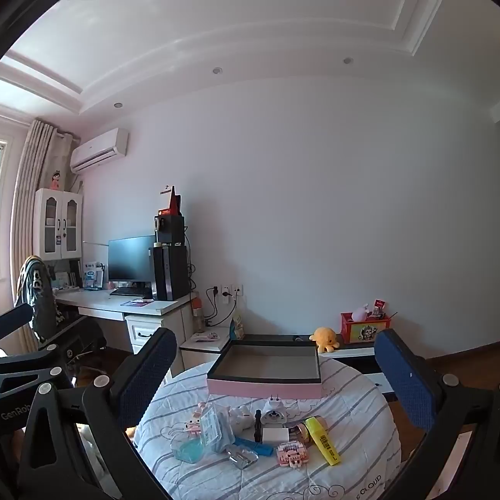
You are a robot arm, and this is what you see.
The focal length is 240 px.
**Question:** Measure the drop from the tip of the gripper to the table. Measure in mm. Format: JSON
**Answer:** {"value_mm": 322}

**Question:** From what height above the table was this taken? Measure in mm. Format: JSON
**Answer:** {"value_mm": 370}

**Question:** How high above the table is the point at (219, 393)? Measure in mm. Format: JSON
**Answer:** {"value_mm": 0}

